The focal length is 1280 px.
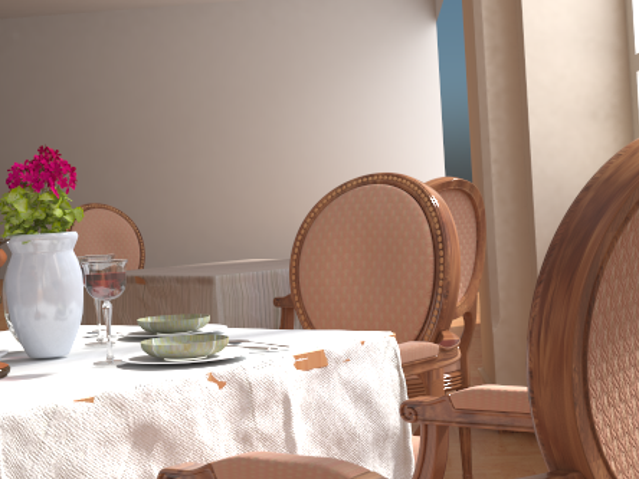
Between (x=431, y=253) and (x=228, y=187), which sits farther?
(x=228, y=187)

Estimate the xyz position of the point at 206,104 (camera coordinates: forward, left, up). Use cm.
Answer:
(1917, 171, 204)

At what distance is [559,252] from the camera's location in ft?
3.82

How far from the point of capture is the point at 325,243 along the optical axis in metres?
2.60

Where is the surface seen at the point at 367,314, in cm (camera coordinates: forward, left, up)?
(254, -9, -15)

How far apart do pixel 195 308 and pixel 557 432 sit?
9.13 feet

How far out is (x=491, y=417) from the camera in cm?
167

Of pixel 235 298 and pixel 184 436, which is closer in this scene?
pixel 184 436

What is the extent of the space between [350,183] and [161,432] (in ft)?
3.98

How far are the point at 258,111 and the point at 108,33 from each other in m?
2.59

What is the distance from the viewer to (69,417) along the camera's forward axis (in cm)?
139

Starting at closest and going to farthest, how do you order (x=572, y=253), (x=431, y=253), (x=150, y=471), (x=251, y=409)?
1. (x=572, y=253)
2. (x=150, y=471)
3. (x=251, y=409)
4. (x=431, y=253)

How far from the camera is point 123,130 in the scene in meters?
19.2

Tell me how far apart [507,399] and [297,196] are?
57.5ft

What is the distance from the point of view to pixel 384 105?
19059 millimetres

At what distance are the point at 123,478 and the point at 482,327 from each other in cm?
383

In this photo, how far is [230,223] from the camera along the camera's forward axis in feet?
63.1

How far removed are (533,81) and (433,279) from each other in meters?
2.17

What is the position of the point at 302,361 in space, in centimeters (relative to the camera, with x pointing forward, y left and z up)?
(174, 2, -17)

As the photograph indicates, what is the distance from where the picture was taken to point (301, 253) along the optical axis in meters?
2.64

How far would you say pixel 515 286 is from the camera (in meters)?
4.70

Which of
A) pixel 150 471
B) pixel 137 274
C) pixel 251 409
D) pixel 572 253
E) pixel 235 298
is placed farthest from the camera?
pixel 137 274

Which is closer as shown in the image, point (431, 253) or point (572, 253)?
point (572, 253)
